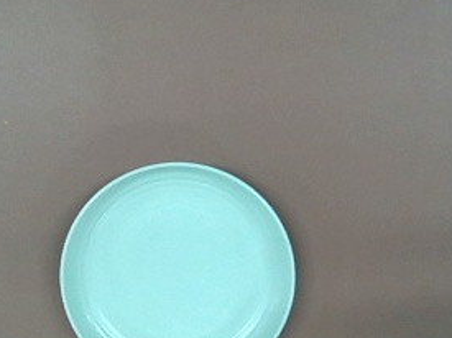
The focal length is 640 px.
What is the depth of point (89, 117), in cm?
54.5
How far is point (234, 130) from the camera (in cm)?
54.5
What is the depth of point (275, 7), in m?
0.530
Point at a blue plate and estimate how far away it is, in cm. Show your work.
Location: (178, 255)
Edges: (61, 276), (295, 276)
Size in pixels = 295 - 61 = 234 px
Physical size: about 19.8 cm
Distance = focal length * physical size / size in pixels = 640 * 19.8 / 234 = 54.2 cm
